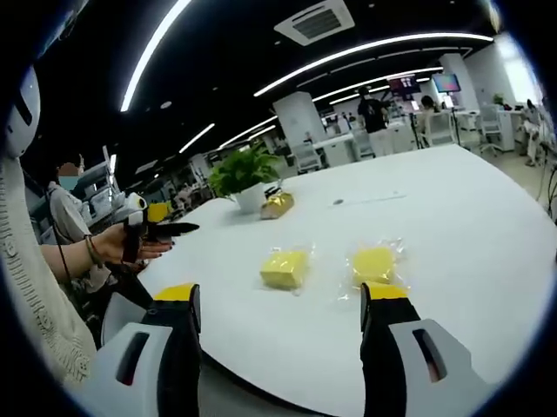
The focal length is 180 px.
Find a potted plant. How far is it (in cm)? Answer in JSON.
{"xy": [242, 173], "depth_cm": 79.5}
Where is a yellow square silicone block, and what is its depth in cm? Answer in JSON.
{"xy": [283, 271], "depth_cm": 34.4}
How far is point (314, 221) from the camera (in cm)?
58.0
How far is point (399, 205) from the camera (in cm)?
44.9
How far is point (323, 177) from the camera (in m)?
1.046
